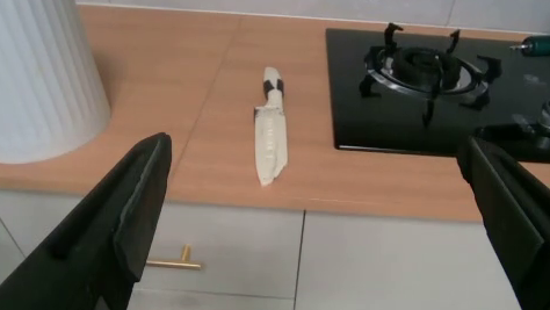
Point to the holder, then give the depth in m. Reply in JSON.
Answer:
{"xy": [6, 57], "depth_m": 0.379}

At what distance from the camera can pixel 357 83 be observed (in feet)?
2.095

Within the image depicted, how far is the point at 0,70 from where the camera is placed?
38.3cm

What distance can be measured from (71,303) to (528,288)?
104mm

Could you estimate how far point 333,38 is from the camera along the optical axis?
30.86 inches

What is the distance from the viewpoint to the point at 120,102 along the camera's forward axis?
0.567m

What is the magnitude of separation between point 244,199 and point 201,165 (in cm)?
7.5

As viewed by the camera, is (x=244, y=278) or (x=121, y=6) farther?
(x=121, y=6)

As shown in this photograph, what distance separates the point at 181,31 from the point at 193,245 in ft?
1.505

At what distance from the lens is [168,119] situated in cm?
54.0

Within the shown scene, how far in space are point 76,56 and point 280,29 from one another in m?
0.482

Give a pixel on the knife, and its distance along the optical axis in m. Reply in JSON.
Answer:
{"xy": [269, 137], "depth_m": 0.494}

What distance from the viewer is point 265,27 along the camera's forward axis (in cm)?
83.6

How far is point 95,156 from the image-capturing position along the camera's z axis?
0.473 meters

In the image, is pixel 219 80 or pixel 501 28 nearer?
pixel 219 80

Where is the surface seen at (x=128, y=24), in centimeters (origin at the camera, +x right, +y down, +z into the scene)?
(-30.5, -27.0, 80.1)

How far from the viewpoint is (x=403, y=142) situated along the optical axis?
51.6cm

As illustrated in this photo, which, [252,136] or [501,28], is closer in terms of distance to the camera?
[252,136]

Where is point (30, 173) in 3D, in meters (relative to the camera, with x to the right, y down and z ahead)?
(-0.280, 0.021, 0.445)
